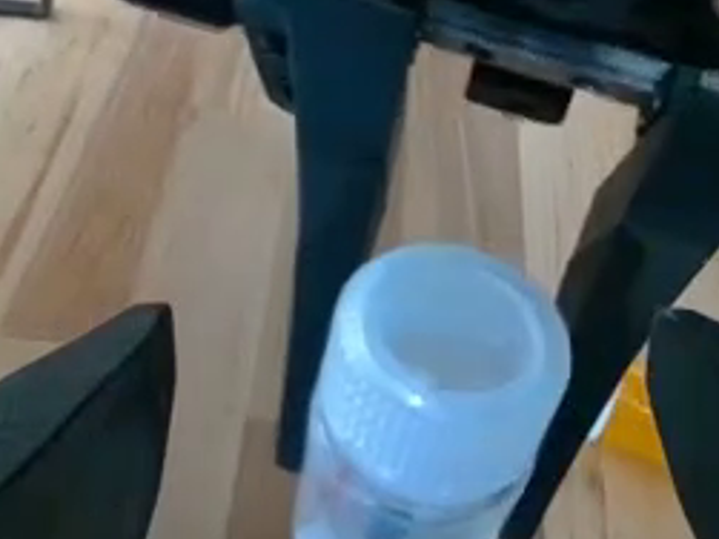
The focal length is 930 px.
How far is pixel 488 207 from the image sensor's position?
1.126 ft

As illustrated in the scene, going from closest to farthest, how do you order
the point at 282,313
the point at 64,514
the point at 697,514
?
the point at 64,514
the point at 697,514
the point at 282,313

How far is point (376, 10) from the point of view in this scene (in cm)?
14.7

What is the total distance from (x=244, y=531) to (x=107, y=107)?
18.4cm

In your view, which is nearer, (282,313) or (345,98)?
(345,98)

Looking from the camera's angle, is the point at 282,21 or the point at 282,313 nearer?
the point at 282,21

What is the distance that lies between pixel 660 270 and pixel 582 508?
13.0 centimetres

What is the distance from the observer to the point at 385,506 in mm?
128

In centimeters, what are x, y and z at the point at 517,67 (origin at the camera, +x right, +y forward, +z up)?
(2.9, 17.0, 3.8)

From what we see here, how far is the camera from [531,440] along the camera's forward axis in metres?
0.13

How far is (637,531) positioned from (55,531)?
22.7 centimetres

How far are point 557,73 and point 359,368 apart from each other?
76mm

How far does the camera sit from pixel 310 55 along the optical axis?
15.2cm

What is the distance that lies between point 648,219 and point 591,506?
13.7 cm

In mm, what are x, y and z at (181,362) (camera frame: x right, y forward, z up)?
(-55, 292, -28)

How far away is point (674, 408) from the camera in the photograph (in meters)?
0.10

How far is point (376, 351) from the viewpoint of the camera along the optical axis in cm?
12.3

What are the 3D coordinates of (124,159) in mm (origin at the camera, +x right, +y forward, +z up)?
(-88, 345, 42)

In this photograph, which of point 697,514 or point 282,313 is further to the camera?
point 282,313

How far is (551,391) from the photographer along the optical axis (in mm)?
125

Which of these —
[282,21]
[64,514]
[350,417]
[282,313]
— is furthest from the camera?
[282,313]

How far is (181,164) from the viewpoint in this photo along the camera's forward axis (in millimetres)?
345
